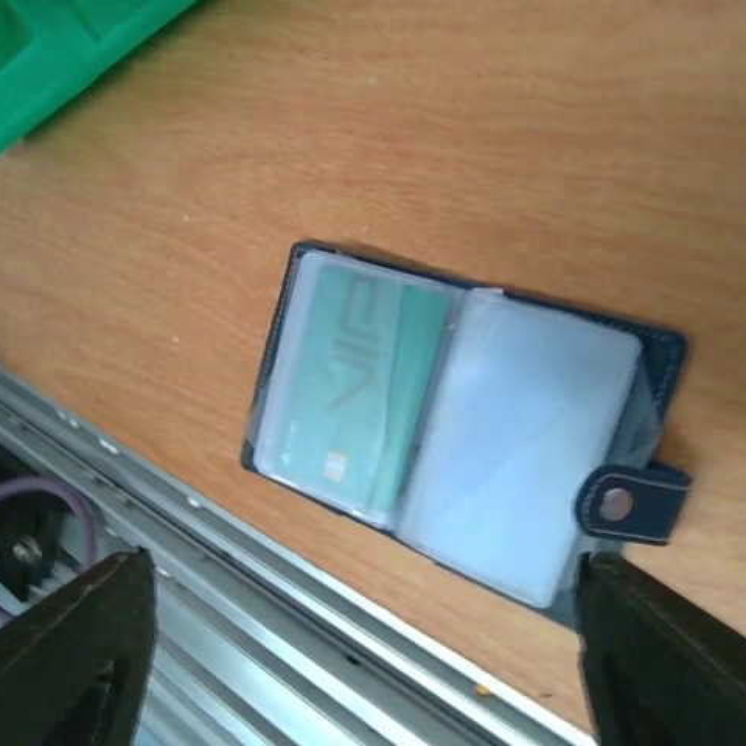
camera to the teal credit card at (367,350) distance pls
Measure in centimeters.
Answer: About 23.4 centimetres
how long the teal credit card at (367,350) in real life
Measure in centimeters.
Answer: About 9.1 centimetres
